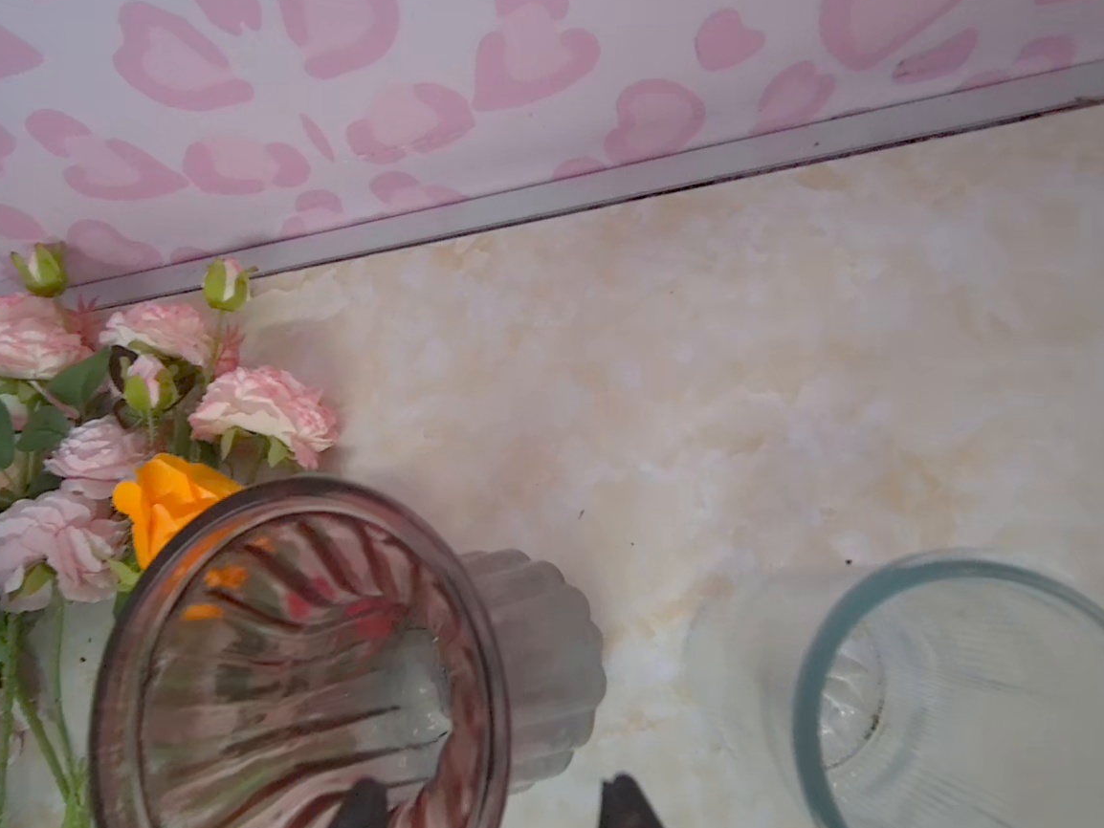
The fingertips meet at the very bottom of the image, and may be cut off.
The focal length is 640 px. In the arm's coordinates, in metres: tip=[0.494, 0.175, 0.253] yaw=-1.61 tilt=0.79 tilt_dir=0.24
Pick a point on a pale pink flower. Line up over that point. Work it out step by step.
Pale pink flower: pixel (259, 403)
Where the gripper would land: (519, 777)
Offset right in the picture ≈ -0.172 m
Offset up in the picture ≈ 0.140 m
Picture right, in the arm's axes = (cos(yaw), sin(yaw)) = (cos(-1.61), sin(-1.61)) = (-0.039, -0.999)
Picture up, in the arm's axes = (-sin(yaw), cos(yaw)) = (0.999, -0.039)
Move = offset right * picture right + offset up * picture up = -0.172 * (-0.039, -0.999) + 0.140 * (0.999, -0.039) = (0.147, 0.166) m
New position = tip + move = (0.494, 0.175) + (0.147, 0.166) = (0.641, 0.341) m
Length of the move = sqrt(0.147^2 + 0.166^2) = 0.222 m
Lined up before the move (within 0.02 m)? 0.222 >= 0.02, so no
